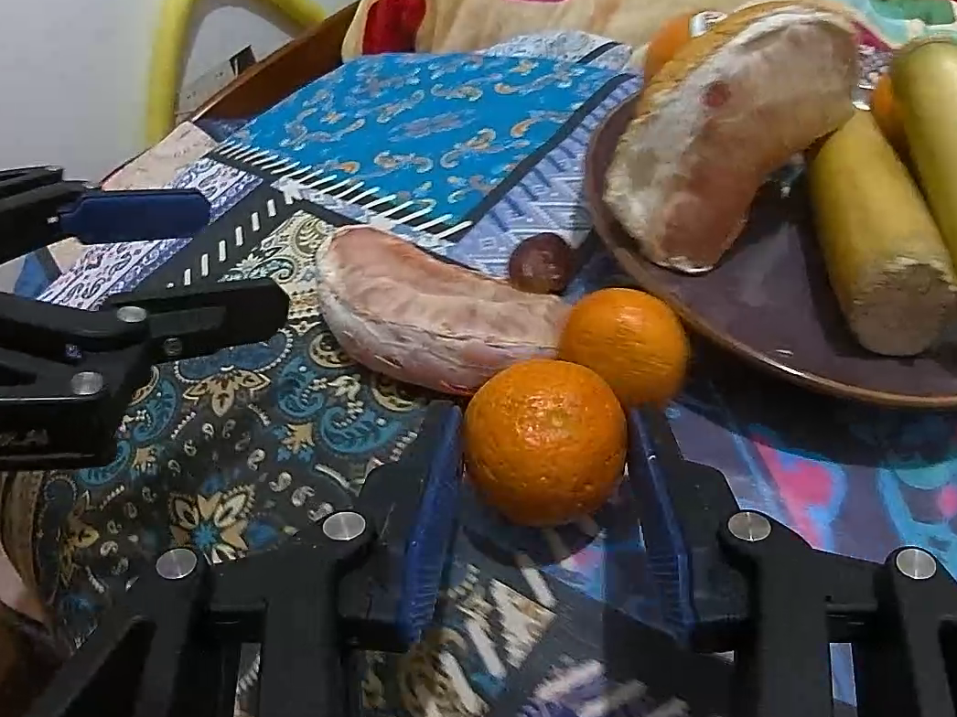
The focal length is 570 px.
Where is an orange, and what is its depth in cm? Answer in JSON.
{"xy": [543, 430], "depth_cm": 10.8}
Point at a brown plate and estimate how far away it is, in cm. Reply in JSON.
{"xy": [767, 302], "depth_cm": 16.1}
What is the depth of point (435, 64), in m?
0.308
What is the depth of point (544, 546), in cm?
12.3
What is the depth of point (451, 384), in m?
0.147
